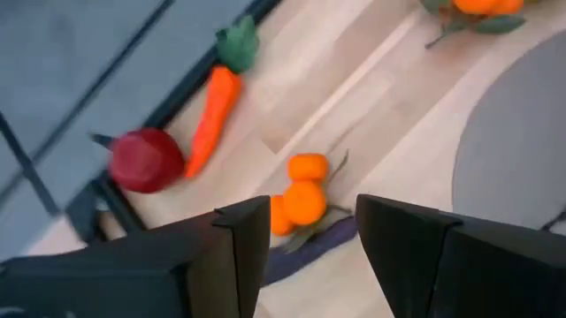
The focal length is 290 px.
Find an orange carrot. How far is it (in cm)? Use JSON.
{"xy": [225, 80], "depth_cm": 35.4}
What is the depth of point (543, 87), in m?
0.29
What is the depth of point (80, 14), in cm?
163.9
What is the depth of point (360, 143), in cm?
33.1
